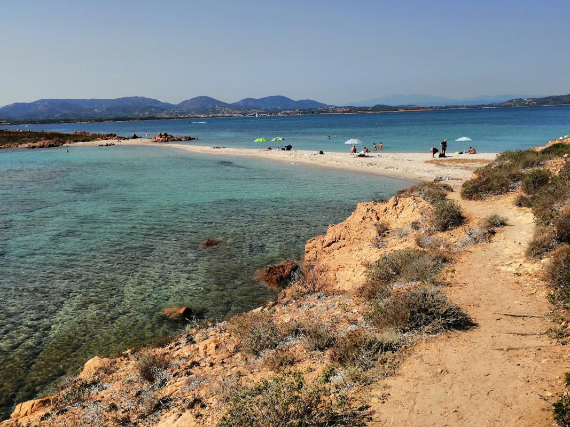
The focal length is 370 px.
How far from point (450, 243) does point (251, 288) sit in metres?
6.22

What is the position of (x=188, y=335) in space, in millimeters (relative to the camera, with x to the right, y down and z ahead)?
(-2280, 2876, 8712)

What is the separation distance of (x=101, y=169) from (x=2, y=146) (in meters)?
42.3

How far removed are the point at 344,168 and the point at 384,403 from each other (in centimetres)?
3102

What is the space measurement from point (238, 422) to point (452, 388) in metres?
2.93

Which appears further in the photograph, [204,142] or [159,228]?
[204,142]

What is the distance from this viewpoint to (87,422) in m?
5.80

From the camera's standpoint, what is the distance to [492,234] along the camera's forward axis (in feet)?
35.7

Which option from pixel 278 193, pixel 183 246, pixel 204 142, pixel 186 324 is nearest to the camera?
pixel 186 324

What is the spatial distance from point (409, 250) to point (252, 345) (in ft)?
18.0

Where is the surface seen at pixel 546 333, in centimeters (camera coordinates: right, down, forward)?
(416, 191, 588)

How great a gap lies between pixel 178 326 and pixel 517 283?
26.7ft

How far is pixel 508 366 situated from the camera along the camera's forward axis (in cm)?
533

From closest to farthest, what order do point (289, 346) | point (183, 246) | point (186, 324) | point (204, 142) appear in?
point (289, 346) → point (186, 324) → point (183, 246) → point (204, 142)

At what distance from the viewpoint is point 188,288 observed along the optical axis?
11.8 metres

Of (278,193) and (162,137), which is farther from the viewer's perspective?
(162,137)

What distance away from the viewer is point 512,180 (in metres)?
15.5

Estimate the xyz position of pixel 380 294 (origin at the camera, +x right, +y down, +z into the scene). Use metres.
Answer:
(2.07, 1.76, 8.05)

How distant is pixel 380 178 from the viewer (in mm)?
29698

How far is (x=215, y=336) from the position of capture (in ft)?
26.5

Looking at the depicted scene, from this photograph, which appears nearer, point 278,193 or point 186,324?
point 186,324

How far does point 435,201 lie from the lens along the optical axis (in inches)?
545

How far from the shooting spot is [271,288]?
1182 centimetres
